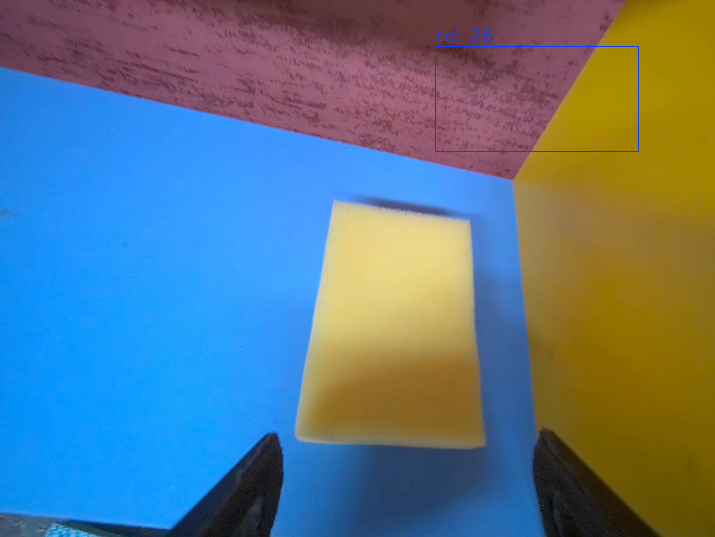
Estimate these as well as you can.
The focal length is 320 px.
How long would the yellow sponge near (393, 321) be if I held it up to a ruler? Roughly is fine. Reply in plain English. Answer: 10 cm or so.
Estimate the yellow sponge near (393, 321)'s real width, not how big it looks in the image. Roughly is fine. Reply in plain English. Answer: Close to 7 cm.
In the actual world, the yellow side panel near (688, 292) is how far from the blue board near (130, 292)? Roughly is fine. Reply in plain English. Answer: Approximately 22 cm.
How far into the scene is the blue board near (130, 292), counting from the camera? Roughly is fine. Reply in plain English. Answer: Somewhere near 15 cm.
